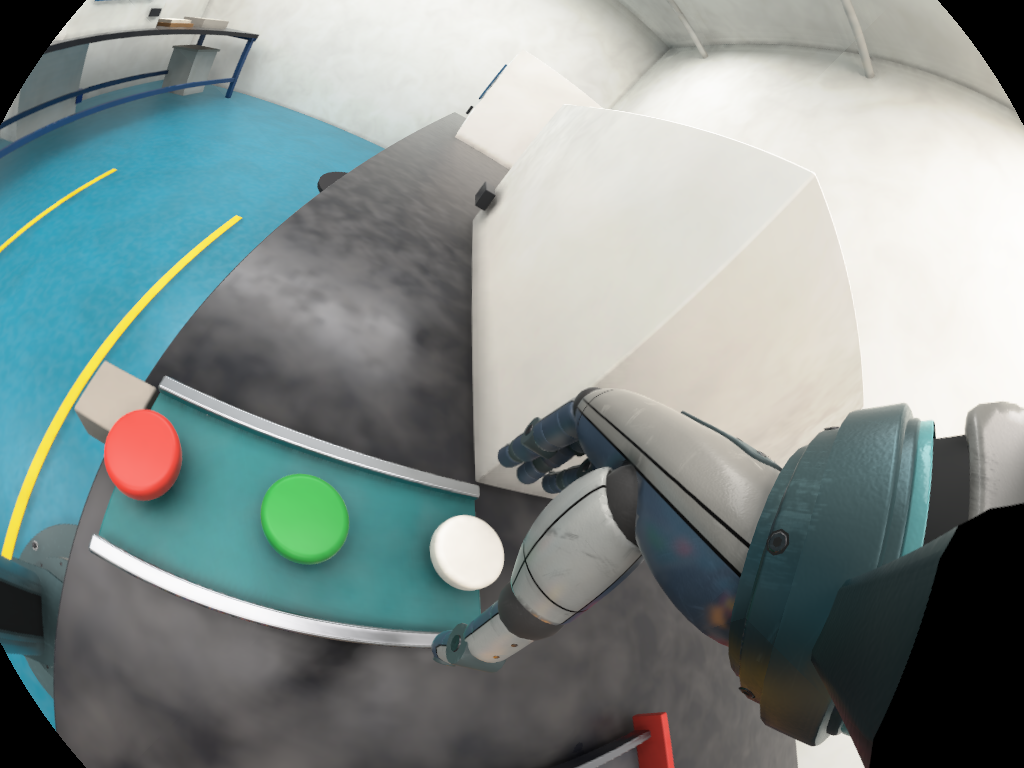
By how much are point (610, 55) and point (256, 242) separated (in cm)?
433.4

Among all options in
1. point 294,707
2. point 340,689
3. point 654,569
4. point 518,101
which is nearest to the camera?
point 654,569

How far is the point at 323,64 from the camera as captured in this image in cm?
241.6

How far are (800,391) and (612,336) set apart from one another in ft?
0.69

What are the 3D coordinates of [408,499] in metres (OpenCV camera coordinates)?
(-0.064, 0.071, 0.199)

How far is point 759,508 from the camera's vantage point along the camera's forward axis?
1.87 inches

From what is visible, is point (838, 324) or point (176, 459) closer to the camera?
point (176, 459)

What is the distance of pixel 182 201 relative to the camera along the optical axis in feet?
3.63

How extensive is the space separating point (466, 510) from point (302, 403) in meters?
0.14

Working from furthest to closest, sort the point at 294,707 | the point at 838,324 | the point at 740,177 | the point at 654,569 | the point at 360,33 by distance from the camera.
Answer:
the point at 360,33
the point at 838,324
the point at 740,177
the point at 294,707
the point at 654,569

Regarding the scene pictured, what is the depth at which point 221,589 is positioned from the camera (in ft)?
0.33

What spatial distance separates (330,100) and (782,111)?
459.4 cm

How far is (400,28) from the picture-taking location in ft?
7.52

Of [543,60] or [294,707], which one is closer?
[294,707]

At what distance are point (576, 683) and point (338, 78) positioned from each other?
5064 mm

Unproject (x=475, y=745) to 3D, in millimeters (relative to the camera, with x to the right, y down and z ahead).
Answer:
(-23, 229, 132)

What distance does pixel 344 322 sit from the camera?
29.8cm

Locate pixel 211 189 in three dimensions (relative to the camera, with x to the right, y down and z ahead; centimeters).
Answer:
(-183.8, -119.0, 129.8)

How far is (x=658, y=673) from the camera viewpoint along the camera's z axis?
242 millimetres

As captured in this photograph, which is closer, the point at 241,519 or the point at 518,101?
the point at 241,519

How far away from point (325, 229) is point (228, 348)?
0.767 feet

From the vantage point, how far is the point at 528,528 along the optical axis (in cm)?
28.2

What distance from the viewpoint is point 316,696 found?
110mm
